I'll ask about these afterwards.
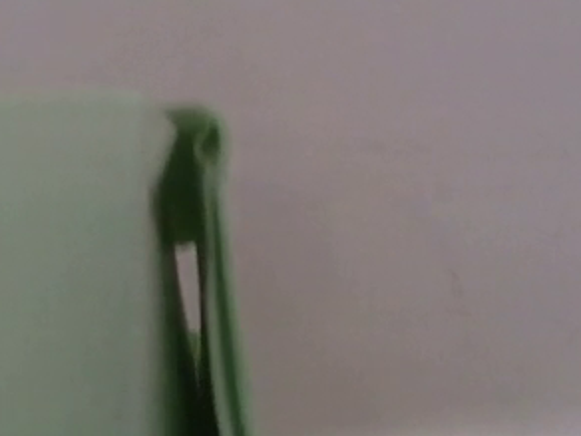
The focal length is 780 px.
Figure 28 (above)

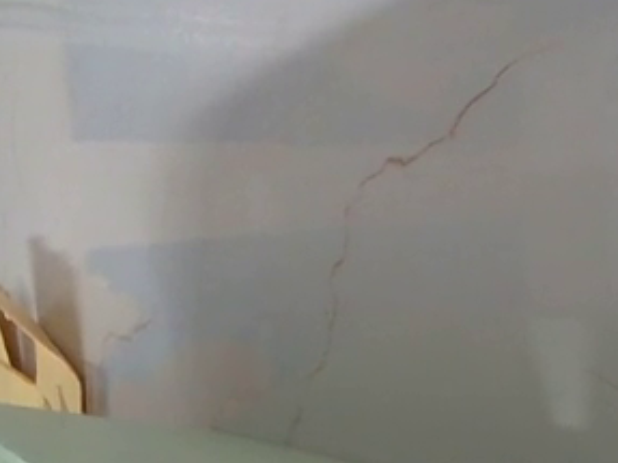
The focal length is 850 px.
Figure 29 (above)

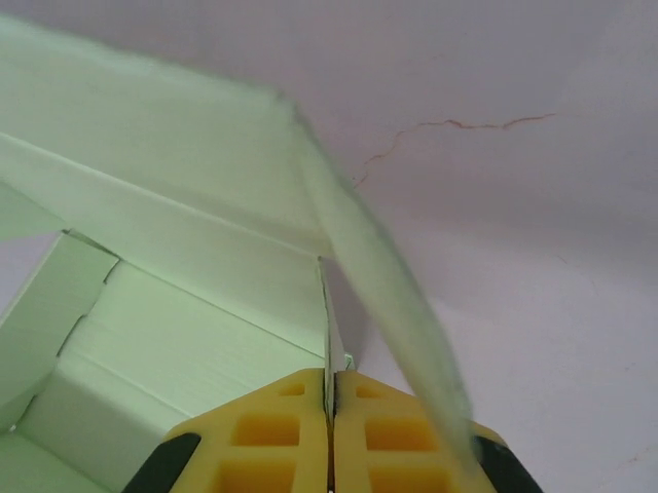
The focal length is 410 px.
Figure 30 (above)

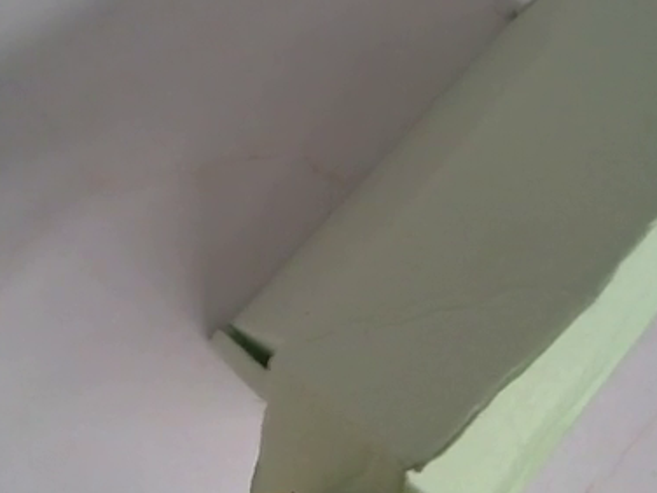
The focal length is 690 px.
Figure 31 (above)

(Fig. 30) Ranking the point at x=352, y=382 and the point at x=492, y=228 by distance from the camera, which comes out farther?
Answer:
The point at x=492, y=228.
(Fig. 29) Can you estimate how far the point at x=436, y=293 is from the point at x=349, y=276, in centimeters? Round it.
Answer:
4 centimeters.
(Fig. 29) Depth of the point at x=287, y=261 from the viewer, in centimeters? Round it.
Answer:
26 centimeters.
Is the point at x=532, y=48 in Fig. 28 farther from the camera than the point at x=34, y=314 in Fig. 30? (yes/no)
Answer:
No.
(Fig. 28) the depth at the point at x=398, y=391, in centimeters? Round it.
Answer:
13 centimeters.
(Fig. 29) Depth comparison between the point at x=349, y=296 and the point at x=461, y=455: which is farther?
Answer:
The point at x=349, y=296.
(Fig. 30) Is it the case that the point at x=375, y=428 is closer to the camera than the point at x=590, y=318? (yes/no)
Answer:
Yes.
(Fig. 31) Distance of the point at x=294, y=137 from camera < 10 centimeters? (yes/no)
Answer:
No.
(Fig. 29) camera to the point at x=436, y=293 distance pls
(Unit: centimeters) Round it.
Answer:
20 centimeters.
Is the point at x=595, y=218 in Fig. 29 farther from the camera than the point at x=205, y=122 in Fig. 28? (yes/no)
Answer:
Yes.
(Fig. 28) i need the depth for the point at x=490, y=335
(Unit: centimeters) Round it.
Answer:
13 centimeters.
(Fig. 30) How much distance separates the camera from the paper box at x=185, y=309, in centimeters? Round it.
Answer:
21 centimeters.
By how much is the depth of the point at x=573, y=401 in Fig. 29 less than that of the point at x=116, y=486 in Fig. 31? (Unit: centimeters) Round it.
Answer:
3 centimeters.
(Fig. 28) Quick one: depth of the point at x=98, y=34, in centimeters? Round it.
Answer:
13 centimeters.
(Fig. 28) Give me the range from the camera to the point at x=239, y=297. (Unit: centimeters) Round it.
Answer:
13 centimeters.
